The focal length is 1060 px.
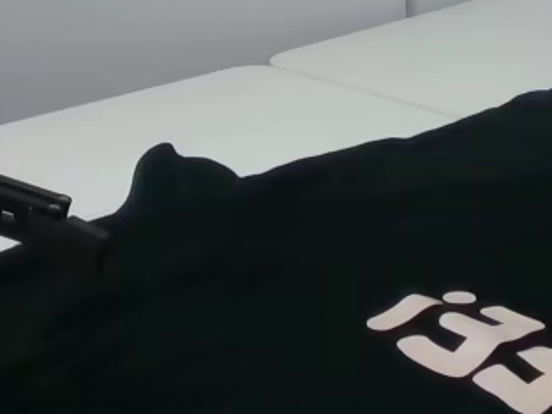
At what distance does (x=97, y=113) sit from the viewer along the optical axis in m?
0.800

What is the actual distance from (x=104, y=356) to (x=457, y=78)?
42.2 centimetres

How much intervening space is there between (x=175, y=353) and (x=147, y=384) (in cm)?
2.5

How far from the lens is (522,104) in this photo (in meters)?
0.691

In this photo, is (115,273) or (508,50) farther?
(508,50)

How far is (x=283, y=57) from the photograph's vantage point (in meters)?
0.899

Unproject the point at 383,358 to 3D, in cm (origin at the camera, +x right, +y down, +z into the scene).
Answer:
(4.1, 5.8, 41.6)

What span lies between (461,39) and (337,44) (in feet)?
0.356

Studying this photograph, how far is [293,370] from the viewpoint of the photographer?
41.5 centimetres

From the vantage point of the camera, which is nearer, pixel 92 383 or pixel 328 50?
pixel 92 383

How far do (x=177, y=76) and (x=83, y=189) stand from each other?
0.326 metres

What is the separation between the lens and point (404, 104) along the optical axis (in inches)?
28.70

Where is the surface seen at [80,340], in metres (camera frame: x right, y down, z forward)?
(-0.082, 0.056, 0.454)

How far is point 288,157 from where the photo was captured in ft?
2.141

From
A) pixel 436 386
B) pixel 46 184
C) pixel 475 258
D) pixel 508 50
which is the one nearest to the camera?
pixel 436 386

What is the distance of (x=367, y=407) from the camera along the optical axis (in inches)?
15.15

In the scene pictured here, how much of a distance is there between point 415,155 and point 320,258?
0.470 ft

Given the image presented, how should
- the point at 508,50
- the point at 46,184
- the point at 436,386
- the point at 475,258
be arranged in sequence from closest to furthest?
1. the point at 436,386
2. the point at 475,258
3. the point at 46,184
4. the point at 508,50

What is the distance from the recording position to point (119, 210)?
58.5 cm

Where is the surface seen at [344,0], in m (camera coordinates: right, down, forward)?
(0.065, -0.193, 0.989)

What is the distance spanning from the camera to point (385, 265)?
0.492 meters

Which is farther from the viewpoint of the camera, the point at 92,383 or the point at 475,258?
the point at 475,258

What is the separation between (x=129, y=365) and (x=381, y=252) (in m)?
0.136
